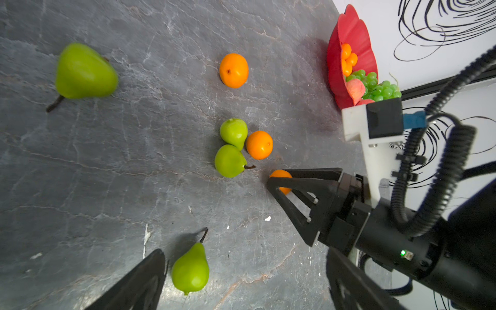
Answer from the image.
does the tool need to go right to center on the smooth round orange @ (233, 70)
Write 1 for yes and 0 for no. 0
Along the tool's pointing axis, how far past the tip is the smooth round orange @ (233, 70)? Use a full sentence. The along-axis distance from the fingertips to the smooth round orange @ (233, 70) works out to 0.143 meters.
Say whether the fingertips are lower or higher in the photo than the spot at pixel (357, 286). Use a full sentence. In the photo, the fingertips appear higher than the spot at pixel (357, 286).
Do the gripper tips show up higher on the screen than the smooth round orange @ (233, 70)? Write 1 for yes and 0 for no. 0.
